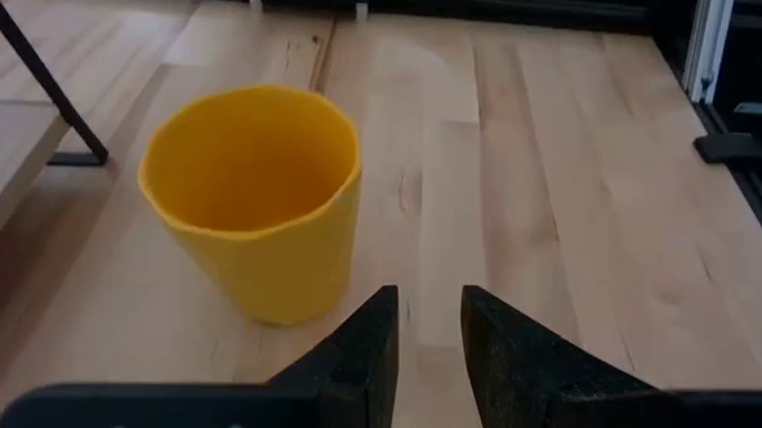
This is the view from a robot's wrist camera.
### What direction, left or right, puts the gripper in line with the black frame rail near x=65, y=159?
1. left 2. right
1

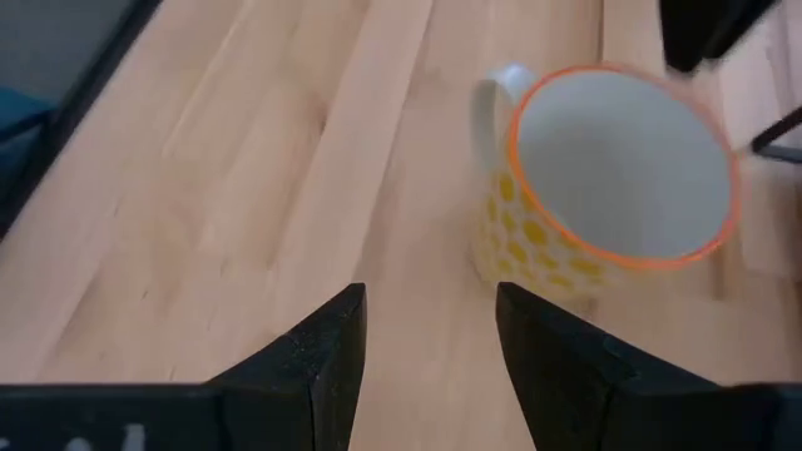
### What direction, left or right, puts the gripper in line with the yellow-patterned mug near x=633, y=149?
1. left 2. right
2

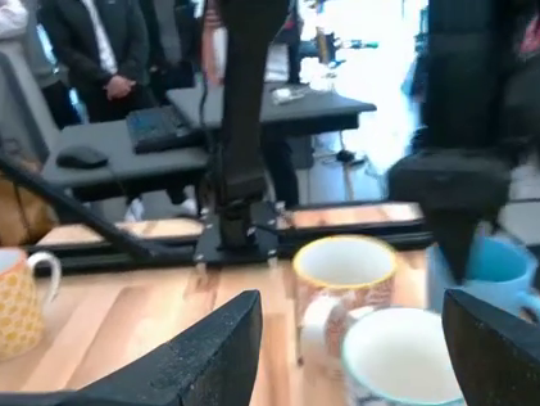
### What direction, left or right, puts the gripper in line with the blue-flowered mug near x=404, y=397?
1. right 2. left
1

